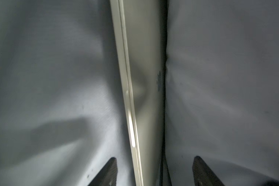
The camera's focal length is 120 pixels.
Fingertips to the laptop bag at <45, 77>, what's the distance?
88 millimetres

